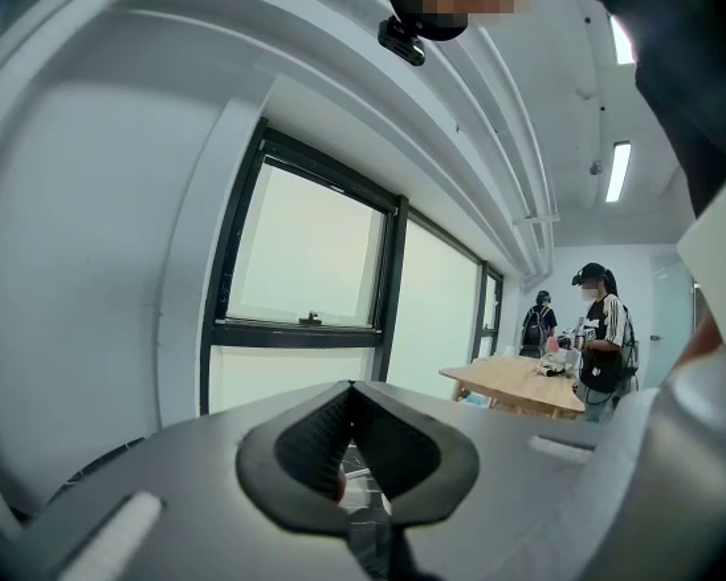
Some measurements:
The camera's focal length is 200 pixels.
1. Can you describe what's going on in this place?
This is a white-walled indoor room with dark-framed, frosted-looking windows, exposed pipes along the ceiling and bright strip lights. Two people wearing backpacks stand near a light wooden table at the far end, and one of them has a dark cap. A dark gripper fills the foreground over a grey surface.
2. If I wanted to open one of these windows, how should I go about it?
Look for the small latch at the bottom of the framed pane and work it gently rather than forcing the frame.
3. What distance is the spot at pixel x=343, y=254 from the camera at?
approx. 41 inches
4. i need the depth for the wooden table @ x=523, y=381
approx. 38 inches
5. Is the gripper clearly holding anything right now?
No, nothing clearly visible.
